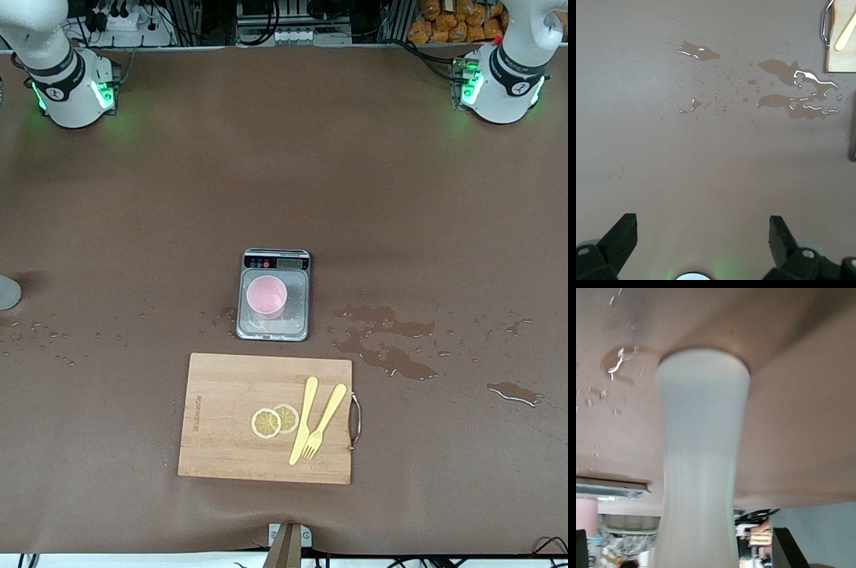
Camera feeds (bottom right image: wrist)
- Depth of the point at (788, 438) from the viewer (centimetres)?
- Its depth is about 39.2 centimetres.
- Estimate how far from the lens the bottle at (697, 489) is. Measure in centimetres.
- Estimated at 18.5 centimetres.
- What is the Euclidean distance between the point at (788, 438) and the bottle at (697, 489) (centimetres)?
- Around 23.0 centimetres, point to point.
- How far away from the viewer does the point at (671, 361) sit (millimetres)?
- I'd estimate 209 millimetres.
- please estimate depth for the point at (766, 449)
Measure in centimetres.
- It's about 43.8 centimetres away.
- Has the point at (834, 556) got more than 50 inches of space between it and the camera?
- Yes.
